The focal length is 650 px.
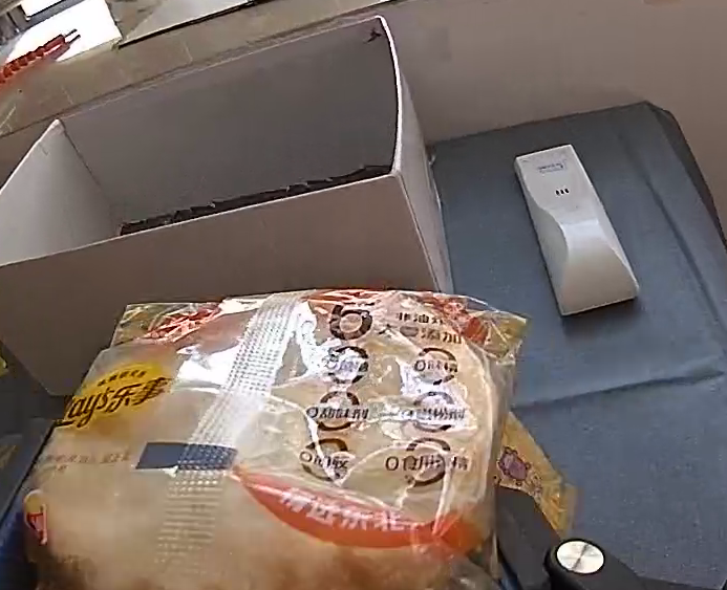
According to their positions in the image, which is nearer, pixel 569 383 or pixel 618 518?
pixel 618 518

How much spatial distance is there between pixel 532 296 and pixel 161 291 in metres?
0.20

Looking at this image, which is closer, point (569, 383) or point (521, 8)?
point (569, 383)

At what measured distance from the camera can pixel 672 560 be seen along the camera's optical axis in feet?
0.75

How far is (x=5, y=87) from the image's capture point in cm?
69.4

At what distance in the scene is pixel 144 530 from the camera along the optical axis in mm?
74

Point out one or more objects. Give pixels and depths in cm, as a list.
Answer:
- blue table (669, 379): 28.8 cm
- white remote (570, 233): 34.0 cm
- box (250, 212): 28.2 cm

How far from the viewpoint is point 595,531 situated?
24.9cm

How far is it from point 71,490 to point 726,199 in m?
0.58

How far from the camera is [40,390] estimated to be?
1.390ft

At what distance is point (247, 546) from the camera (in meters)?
0.07

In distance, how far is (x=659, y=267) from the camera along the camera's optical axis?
33.9cm

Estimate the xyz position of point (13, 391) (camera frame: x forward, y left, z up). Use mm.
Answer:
(432, 261, -76)

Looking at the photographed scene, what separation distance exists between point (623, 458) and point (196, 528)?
0.800 ft

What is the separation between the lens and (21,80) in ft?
2.25

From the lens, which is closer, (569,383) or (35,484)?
(35,484)

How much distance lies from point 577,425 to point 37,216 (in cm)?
40.0

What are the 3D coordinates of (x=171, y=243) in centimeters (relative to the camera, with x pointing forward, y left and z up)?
(29.9, 9.1, 2.4)
